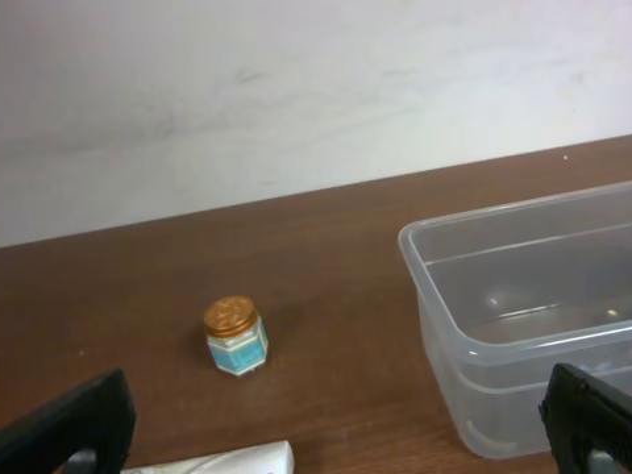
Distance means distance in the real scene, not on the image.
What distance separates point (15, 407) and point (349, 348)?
27.1 cm

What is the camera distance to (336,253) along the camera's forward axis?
18.36 inches

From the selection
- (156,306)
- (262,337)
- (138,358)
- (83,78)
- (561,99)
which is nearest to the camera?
(262,337)

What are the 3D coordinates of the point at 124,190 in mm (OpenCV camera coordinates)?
(-264, -65, 607)

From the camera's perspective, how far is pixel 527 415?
218 mm

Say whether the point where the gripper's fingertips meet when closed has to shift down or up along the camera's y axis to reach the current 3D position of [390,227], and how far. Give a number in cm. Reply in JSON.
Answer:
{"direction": "up", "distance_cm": 4.5}

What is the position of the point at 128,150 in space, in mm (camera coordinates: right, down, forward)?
(-248, -115, 582)

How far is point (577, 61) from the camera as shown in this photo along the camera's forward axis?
1.838ft

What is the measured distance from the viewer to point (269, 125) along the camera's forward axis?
1.898 feet

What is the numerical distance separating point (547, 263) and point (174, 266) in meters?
0.388

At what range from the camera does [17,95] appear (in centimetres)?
54.4

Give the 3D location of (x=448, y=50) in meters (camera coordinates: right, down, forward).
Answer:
(0.173, -0.243, 0.547)

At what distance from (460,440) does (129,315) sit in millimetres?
330

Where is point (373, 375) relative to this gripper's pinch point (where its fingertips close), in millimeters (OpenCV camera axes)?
(38, 69, 218)

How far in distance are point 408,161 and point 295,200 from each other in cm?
17.3

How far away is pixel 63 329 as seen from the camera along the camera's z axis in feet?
1.423

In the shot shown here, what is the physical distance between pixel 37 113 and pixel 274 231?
0.333 m

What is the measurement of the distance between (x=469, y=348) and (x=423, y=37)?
18.29 inches

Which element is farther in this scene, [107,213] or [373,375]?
[107,213]

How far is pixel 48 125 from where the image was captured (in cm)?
56.2

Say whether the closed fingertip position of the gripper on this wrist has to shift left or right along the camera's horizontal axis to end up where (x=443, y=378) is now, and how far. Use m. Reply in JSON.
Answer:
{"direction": "right", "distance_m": 0.078}

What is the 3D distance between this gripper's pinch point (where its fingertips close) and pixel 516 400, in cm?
15.8

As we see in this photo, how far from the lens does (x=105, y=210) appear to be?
24.38 inches

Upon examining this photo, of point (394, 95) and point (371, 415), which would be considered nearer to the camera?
point (371, 415)

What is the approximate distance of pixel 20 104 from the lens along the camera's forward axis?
0.549m

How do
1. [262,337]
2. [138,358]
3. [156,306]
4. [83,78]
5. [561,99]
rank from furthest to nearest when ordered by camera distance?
1. [561,99]
2. [83,78]
3. [156,306]
4. [138,358]
5. [262,337]

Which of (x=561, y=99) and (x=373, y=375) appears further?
(x=561, y=99)
